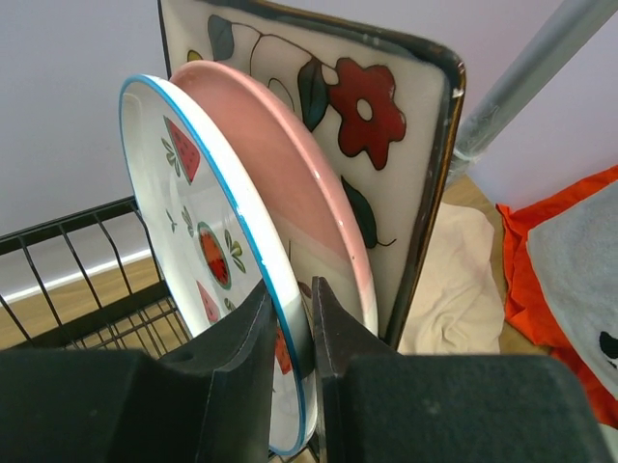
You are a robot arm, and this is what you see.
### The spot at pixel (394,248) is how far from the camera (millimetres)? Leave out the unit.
145

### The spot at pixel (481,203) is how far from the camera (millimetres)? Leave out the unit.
752

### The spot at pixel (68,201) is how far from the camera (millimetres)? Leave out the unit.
380

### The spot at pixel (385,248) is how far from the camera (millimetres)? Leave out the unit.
149

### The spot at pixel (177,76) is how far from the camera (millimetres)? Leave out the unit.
184

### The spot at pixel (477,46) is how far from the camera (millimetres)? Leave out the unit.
532

